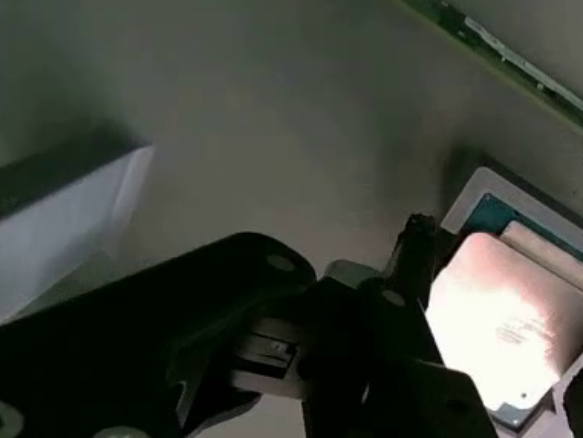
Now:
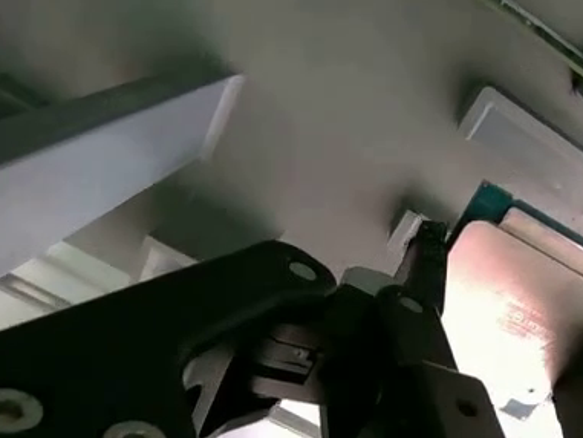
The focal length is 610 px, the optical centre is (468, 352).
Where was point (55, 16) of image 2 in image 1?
out of view
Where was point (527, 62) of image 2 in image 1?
[534, 129]
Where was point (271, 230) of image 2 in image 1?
hidden
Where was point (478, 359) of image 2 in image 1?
out of view
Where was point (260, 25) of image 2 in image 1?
[172, 82]
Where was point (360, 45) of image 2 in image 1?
[309, 108]
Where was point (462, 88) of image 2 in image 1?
[448, 162]
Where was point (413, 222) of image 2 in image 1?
hidden
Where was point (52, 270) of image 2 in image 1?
out of view
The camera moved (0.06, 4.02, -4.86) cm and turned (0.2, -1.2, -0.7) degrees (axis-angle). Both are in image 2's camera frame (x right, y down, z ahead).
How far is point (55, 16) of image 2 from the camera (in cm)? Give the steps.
Match in image 1: out of view, so can't triangulate
Estimated depth: about 18.9 cm
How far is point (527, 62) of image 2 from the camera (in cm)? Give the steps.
Match in image 1: (534, 129)
Lens distortion: small
With the camera's turn undone = (534, 129) rotated by (-0.2, 1.2, 0.7) degrees = (550, 132)
Shift in y = 132 - 62 = 70 px
Pixels from centre = 132 - 352 = -220 px
Depth = (focal length * move down - pixels from centre * move ahead) / shift = (610 * 4.02 - (-220) * (-4.86)) / 70 = (2452.2 - 1069.2) / 70 = 1383 / 70 = 19.8 cm
